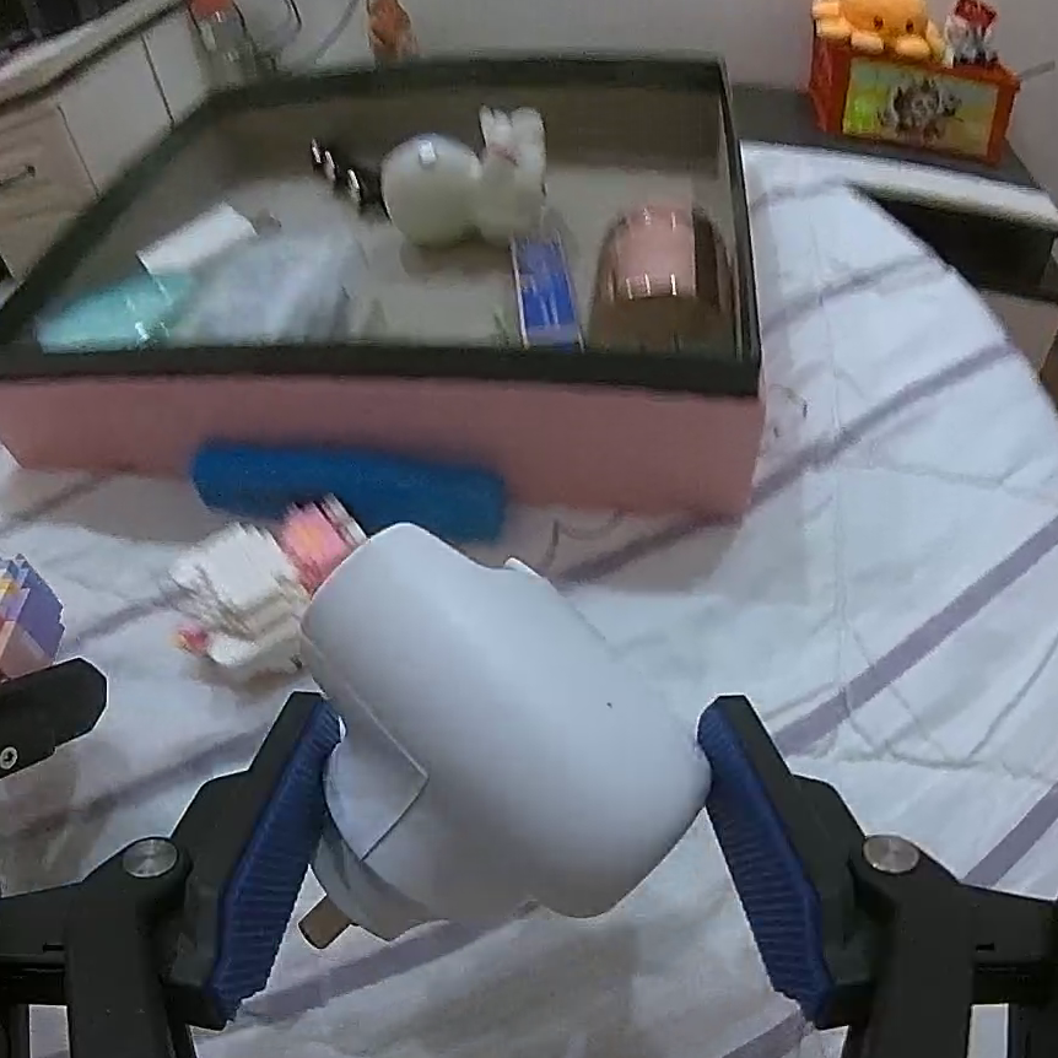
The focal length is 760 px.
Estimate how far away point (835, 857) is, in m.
0.07
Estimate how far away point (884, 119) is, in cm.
95.8
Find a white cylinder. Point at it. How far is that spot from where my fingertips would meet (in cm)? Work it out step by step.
Where the fingertips would meet: pixel (519, 730), depth ≈ 12.9 cm
White cylinder: pixel (503, 764), depth ≈ 8.7 cm
Ahead = object depth − fingertip depth = 8.7 − 12.9 = -4.2 cm
Right of the fingertips ≈ -0.2 cm
Down from the fingertips ≈ -0.8 cm
Distance = √(ahead² + right² + down²) = √((-4.2)² + (-0.2)² + (-0.8)²) = 4.3 cm
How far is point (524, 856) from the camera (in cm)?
8.7
